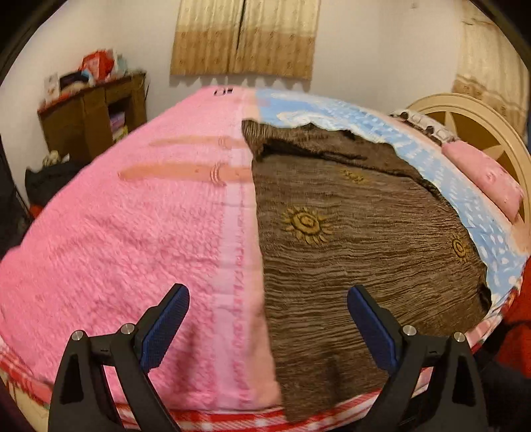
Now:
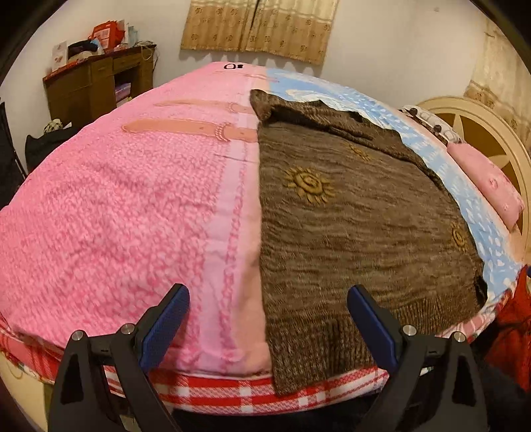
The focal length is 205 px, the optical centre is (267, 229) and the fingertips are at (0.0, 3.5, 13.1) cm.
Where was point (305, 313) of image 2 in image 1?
[309, 352]
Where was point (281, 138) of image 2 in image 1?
[276, 174]
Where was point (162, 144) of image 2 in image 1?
[160, 194]
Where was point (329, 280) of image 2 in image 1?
[331, 319]
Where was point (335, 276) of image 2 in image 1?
[336, 314]
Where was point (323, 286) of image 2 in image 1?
[325, 326]
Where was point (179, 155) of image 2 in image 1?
[178, 206]
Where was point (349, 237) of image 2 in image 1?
[348, 274]
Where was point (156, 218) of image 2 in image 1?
[164, 276]
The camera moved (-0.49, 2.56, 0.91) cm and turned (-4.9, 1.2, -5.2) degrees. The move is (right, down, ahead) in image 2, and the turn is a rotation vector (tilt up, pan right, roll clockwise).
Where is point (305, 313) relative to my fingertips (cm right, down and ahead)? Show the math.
Same point in image 1: (309, 352)
Lens distortion: too large to triangulate
Depth ≈ 12.4 cm
Right of the camera ≈ 2.5 cm
Down from the camera ≈ 5.5 cm
From the fingertips = (right, down, depth) - fingertips = (2.5, 5.5, 12.4) - (0.0, 3.5, 13.1) = (2.5, 2.0, -0.7) cm
Between the fingers? maybe
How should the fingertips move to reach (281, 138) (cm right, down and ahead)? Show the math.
Same point in image 1: (276, 174)
Lens distortion: too large to triangulate
Depth ≈ 24.4 cm
Right of the camera ≈ 1.9 cm
Down from the camera ≈ -11.6 cm
From the fingertips = (right, down, depth) - fingertips = (1.9, -11.6, 24.4) - (0.0, 3.5, 13.1) = (1.9, -15.1, 11.3) cm
Between the fingers? no
